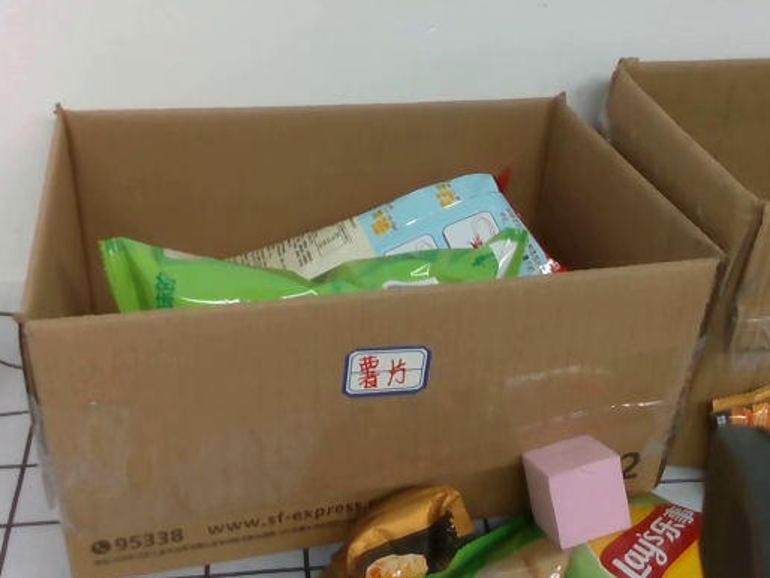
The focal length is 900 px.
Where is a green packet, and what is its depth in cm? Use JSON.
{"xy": [149, 277], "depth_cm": 40.7}
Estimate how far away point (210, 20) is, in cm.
52.6
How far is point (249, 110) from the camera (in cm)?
54.2
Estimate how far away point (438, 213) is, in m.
0.526
